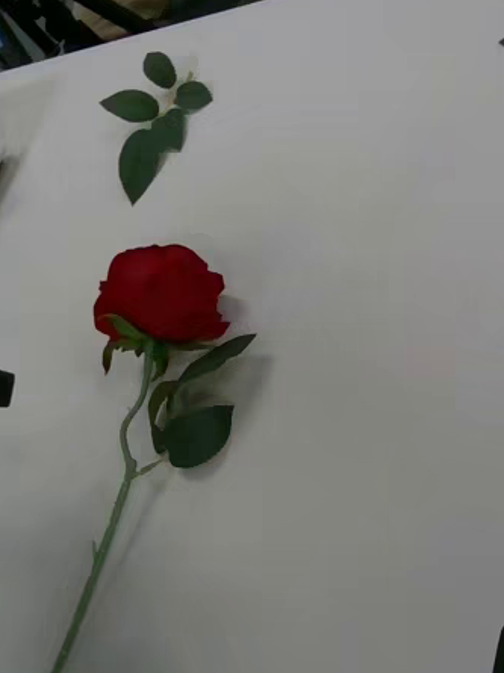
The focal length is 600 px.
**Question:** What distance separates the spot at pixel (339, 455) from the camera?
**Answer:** approximately 32.6cm

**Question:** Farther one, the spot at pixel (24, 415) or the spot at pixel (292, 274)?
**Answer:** the spot at pixel (24, 415)

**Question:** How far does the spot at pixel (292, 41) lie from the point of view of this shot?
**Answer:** approximately 50.5cm

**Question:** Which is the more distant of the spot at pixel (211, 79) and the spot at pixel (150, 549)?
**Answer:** the spot at pixel (211, 79)

